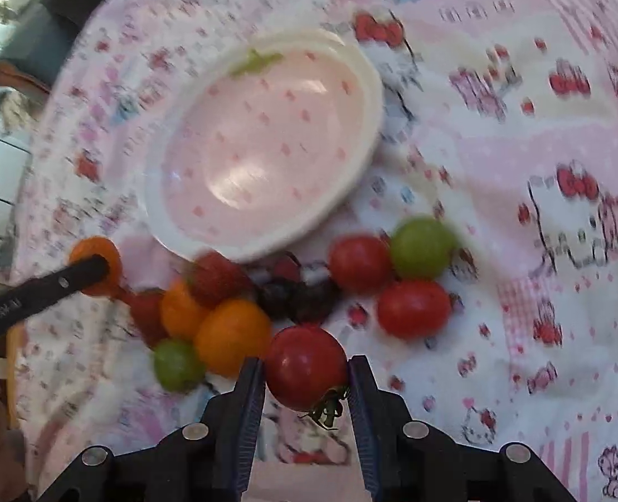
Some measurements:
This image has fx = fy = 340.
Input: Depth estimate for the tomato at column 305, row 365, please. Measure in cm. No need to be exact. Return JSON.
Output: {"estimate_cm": 11}
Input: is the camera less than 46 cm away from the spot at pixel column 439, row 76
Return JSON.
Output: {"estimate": true}
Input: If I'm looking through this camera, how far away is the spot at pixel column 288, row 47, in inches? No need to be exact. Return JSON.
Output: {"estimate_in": 10}
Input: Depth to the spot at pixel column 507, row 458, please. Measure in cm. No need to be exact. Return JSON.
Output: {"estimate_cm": 6}
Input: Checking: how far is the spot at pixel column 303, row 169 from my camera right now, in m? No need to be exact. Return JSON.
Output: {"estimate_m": 0.23}
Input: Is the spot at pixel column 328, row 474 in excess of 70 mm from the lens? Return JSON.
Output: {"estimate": true}
